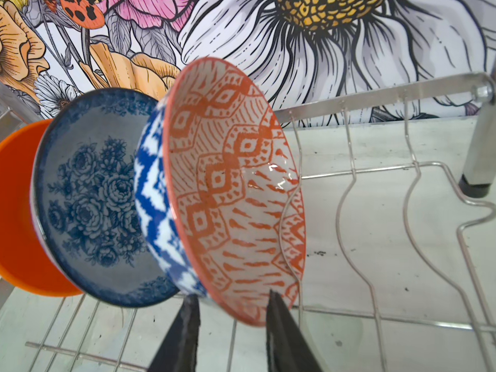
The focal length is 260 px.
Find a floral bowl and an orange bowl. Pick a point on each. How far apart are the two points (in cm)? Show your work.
Floral bowl: at (91, 236), depth ≈ 15.6 cm
Orange bowl: at (4, 231), depth ≈ 14.2 cm
Offset across the image ≈ 4.1 cm
Depth offset = 15.6 - 14.2 = 1.4 cm
Total distance = √(offset across the image² + depth offset²) = √(4.1² + 1.4²) = 4.3 cm
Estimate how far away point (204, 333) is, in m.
0.19
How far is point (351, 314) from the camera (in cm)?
16.1
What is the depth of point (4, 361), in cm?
24.2
